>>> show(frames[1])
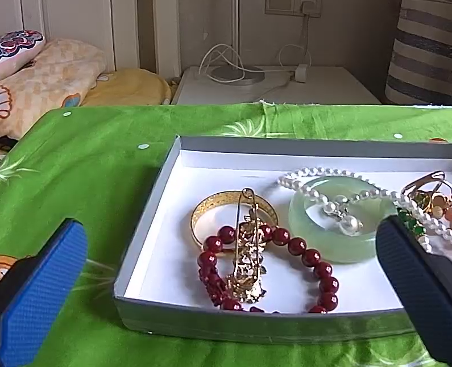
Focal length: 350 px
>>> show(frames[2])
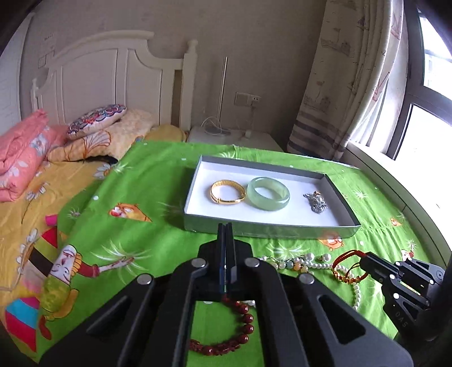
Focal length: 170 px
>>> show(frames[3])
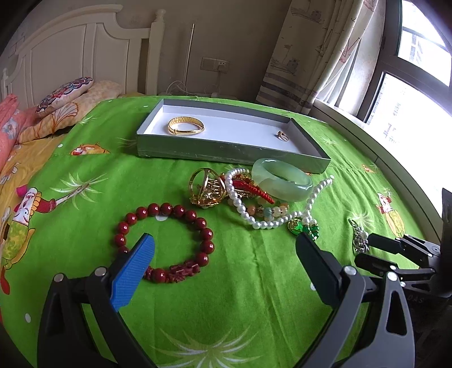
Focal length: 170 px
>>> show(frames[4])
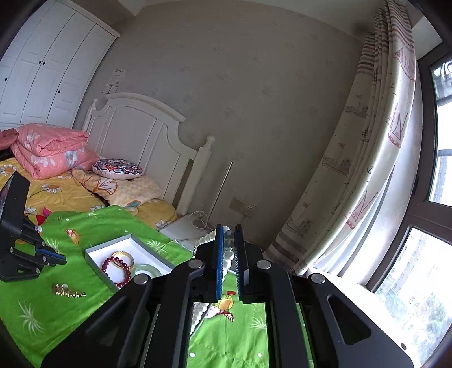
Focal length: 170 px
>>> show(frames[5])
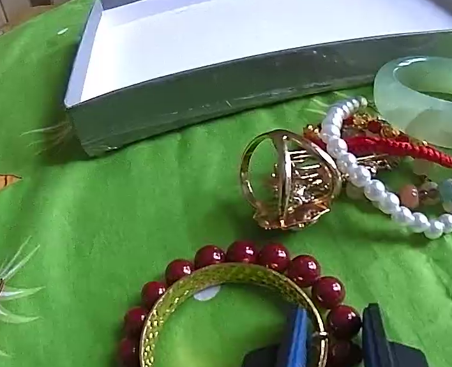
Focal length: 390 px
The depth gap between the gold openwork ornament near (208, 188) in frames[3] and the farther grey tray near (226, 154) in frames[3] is 61 millimeters.
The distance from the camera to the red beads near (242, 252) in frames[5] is 140 millimeters.
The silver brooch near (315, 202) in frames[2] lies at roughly 302 millimeters from the camera.
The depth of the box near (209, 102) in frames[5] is 196 millimeters.
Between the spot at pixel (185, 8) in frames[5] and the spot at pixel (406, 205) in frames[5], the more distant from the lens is the spot at pixel (185, 8) in frames[5].
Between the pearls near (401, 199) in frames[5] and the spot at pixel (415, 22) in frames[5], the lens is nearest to the pearls near (401, 199) in frames[5].
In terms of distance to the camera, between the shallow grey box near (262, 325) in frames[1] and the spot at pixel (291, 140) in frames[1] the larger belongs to the spot at pixel (291, 140) in frames[1].
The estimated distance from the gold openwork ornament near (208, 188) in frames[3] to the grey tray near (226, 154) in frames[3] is 77 millimeters.
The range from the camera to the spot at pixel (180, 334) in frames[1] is 173 millimeters.
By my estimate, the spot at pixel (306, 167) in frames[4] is 1087 millimeters from the camera.
